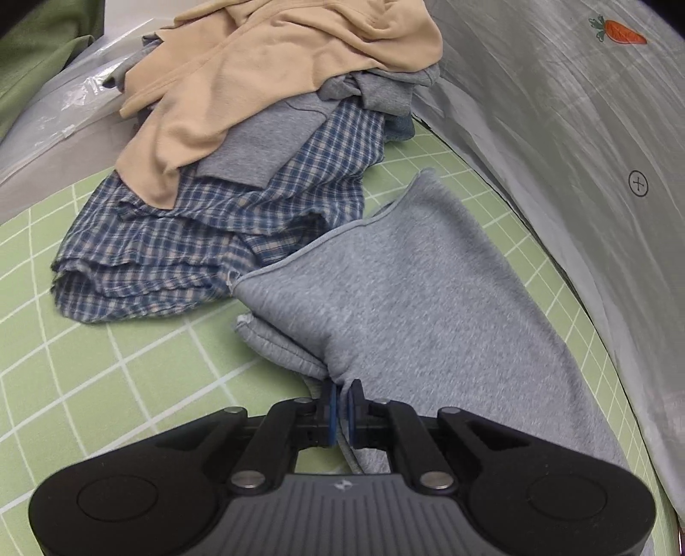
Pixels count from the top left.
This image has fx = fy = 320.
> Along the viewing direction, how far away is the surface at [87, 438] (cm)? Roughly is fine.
12 centimetres
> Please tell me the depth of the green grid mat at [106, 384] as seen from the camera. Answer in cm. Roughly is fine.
14 centimetres
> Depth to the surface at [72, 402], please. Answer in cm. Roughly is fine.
13 centimetres
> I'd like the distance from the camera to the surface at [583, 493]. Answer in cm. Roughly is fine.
4 centimetres
